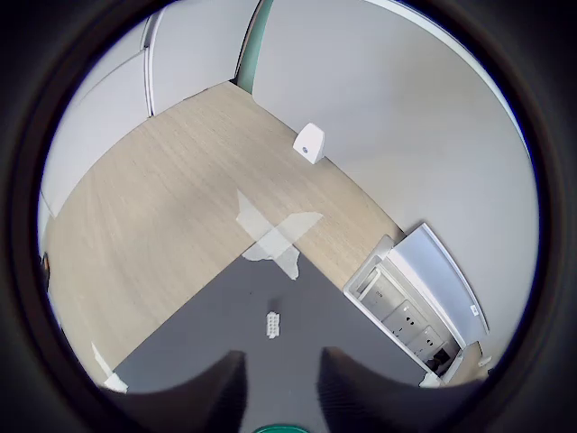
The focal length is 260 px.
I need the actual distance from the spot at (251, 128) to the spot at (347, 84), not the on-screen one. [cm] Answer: About 19.0 cm.
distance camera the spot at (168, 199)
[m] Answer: About 0.306 m.
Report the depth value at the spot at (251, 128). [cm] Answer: About 38.4 cm.
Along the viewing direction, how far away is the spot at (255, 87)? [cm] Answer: About 36.1 cm.
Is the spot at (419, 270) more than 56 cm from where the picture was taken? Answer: No.
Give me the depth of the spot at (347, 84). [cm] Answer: About 24.7 cm.
